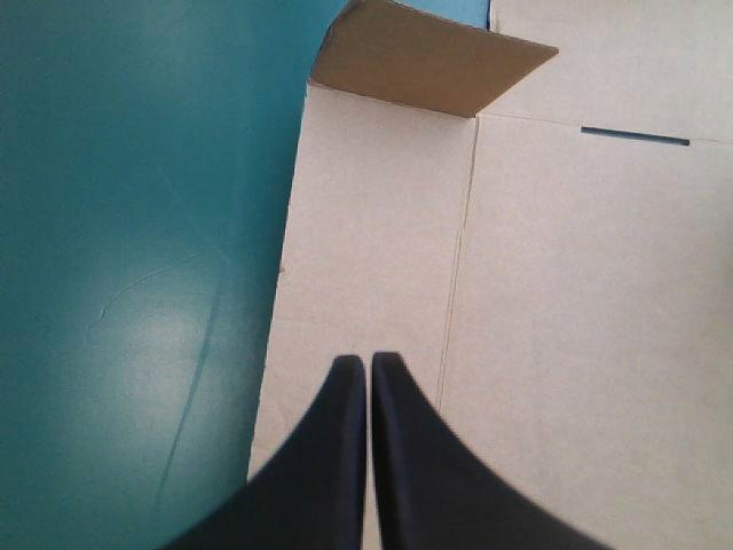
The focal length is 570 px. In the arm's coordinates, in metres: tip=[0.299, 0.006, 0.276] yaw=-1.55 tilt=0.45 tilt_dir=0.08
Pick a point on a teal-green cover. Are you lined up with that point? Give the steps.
Teal-green cover: pixel (139, 229)
Spot straight below the gripper: (376, 335)
Gap right in the image: about -0.139 m
Gap up in the image: about 0.065 m
Image right, in the arm's axes = (cos(yaw), sin(yaw)) = (cos(-1.55), sin(-1.55)) = (0.021, -1.000)
Image up, in the arm's axes = (-sin(yaw), cos(yaw)) = (1.000, 0.021)
Move = gap right * image right + gap up * image up = -0.139 * (0.021, -1.000) + 0.065 * (1.000, 0.021) = (0.062, 0.140) m
New position = tip + move = (0.299, 0.006) + (0.062, 0.140) = (0.361, 0.146) m
Length of the move = sqrt(0.062^2 + 0.140^2) = 0.153 m
Lined up (within 0.02 m)? 0.153 >= 0.02, so no
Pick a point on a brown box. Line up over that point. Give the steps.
Brown box: pixel (573, 288)
Spot straight below the gripper: (376, 335)
Gap right in the image: about 0.108 m
Gap up in the image: about 0.023 m
Image right, in the arm's axes = (cos(yaw), sin(yaw)) = (cos(-1.55), sin(-1.55)) = (0.021, -1.000)
Image up, in the arm's axes = (-sin(yaw), cos(yaw)) = (1.000, 0.021)
Move = gap right * image right + gap up * image up = 0.108 * (0.021, -1.000) + 0.023 * (1.000, 0.021) = (0.025, -0.108) m
New position = tip + move = (0.299, 0.006) + (0.025, -0.108) = (0.324, -0.102) m
Length of the move = sqrt(0.025^2 + (-0.108)^2) = 0.111 m
Lined up already (within 0.02 m)? 0.111 >= 0.02, so no
